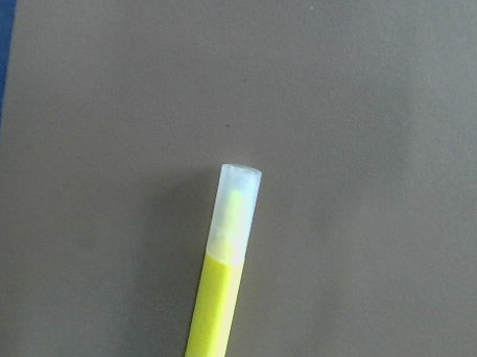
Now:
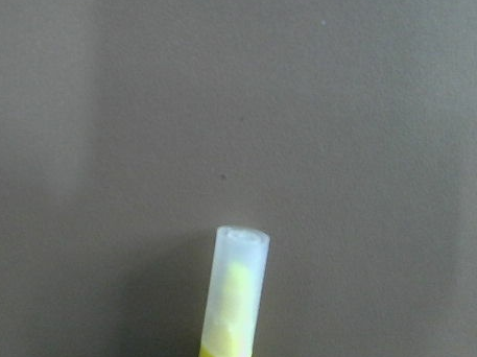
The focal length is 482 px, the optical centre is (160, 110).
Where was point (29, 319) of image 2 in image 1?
[74, 229]
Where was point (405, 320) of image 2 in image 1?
[363, 242]
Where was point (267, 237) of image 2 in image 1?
[260, 172]
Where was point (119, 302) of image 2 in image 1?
[143, 218]
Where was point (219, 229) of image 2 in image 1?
[223, 165]
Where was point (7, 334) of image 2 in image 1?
[57, 240]
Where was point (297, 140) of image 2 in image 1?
[286, 99]
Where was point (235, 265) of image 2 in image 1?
[234, 193]
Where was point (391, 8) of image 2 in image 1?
out of view
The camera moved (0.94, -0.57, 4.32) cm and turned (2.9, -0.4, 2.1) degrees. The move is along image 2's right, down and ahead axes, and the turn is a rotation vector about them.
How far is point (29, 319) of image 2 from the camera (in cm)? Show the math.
Match in image 1: (74, 229)
Lens distortion: small
Corrected for the turn = (74, 229) rotated by (-2.9, 0.4, -2.1) degrees = (81, 258)
Parallax in y = 258 - 319 = -61 px
Pixels from centre = 258 - 110 = 148 px
Depth = (focal length * move down - pixels from centre * move ahead) / parallax = (482 * (-0.57) - 148 * 4.32) / (-61) = (-274.74 - 639.36) / (-61) = -914.1 / (-61) = 15.0 cm
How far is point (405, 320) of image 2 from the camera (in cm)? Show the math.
Match in image 1: (363, 242)
Lens distortion: small
Corrected for the turn = (363, 242) rotated by (-2.9, 0.4, -2.1) degrees = (375, 261)
Parallax in y = 261 - 320 = -59 px
Pixels from centre = 261 - 110 = 151 px
Depth = (focal length * move down - pixels from centre * move ahead) / parallax = (482 * (-0.57) - 151 * 4.32) / (-59) = (-274.74 - 652.32) / (-59) = -927.06 / (-59) = 15.7 cm
